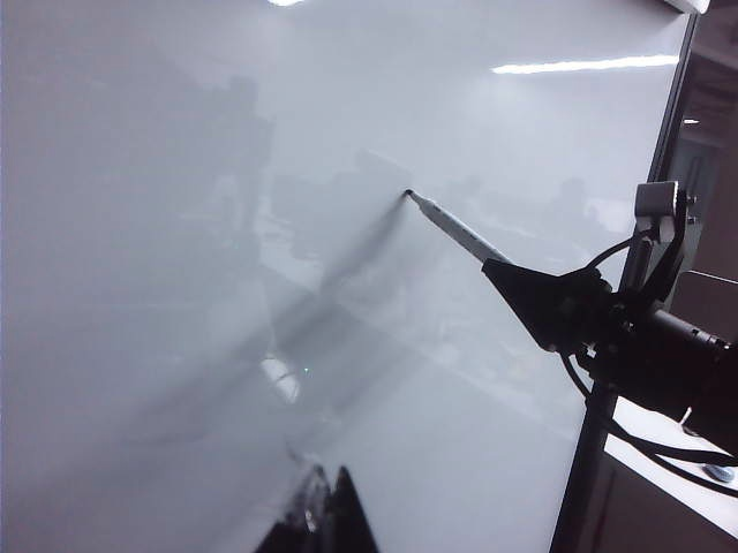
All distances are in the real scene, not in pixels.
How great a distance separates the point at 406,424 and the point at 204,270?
24.7cm

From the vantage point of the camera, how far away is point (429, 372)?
1.603 feet

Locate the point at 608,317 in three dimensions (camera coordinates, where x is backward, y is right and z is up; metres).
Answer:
(-0.314, 0.137, -0.024)

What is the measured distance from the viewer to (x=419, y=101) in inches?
15.90

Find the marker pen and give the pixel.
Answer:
[461, 230]

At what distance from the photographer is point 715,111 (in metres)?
2.738

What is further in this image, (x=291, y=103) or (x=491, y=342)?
(x=491, y=342)

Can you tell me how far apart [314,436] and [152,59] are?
0.299 m

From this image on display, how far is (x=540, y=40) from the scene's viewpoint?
1.498ft

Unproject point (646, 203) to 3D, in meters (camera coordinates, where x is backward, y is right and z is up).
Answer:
(-0.328, 0.167, 0.047)

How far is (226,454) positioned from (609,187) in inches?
17.97

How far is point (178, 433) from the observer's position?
14.48 inches

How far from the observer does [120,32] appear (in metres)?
0.283

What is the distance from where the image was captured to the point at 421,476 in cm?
52.2

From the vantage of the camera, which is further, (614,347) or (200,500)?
(200,500)

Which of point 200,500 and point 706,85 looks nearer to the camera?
point 200,500

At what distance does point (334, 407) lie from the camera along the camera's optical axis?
43.9 cm

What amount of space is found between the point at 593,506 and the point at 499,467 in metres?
1.292

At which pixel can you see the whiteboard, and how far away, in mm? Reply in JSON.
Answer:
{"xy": [174, 230], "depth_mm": 329}
